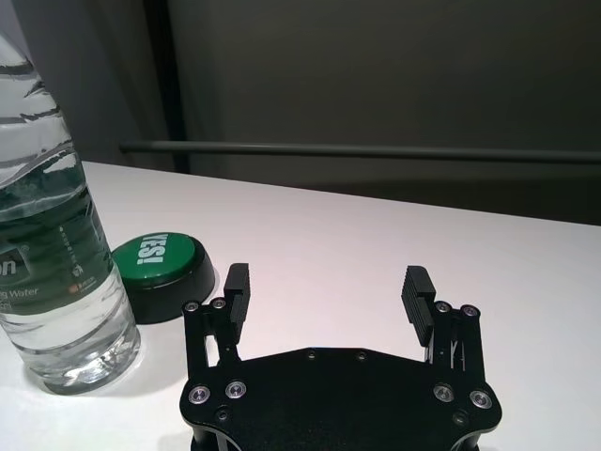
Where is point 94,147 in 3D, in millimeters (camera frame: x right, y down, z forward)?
(-394, -156, 694)

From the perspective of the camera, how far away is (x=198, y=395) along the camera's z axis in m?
0.105

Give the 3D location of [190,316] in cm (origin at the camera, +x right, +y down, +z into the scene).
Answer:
(-4.3, 3.3, 14.2)

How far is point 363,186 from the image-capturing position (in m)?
0.880

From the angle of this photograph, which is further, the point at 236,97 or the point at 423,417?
the point at 236,97

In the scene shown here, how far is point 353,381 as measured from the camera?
0.345 ft

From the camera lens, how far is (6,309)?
0.617 ft

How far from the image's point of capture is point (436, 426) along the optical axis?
0.096 metres

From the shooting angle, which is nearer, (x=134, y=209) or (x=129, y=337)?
(x=129, y=337)

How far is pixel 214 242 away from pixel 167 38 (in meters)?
0.675

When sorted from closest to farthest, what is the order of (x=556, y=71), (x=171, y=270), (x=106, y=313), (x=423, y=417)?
(x=423, y=417) < (x=106, y=313) < (x=171, y=270) < (x=556, y=71)

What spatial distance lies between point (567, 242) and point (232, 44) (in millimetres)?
717

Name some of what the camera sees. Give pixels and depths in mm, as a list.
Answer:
- green button (162,261): 288 mm

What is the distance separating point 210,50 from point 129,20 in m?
0.169

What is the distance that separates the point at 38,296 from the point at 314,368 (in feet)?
0.521

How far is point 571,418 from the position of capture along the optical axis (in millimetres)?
214

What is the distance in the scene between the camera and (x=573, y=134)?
2.313 ft

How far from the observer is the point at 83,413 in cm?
21.8
